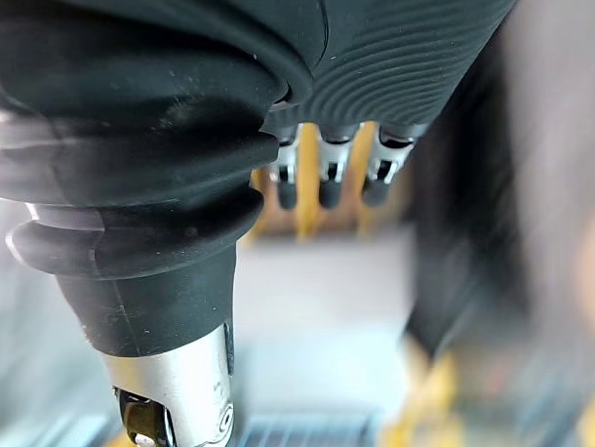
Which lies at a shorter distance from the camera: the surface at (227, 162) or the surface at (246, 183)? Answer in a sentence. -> Of the surface at (227, 162) and the surface at (246, 183), nearest the camera position is the surface at (227, 162).
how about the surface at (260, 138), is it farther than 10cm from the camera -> Nope.
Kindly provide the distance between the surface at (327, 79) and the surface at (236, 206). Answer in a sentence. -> Going straight from the surface at (327, 79) to the surface at (236, 206) covers 4.4cm.
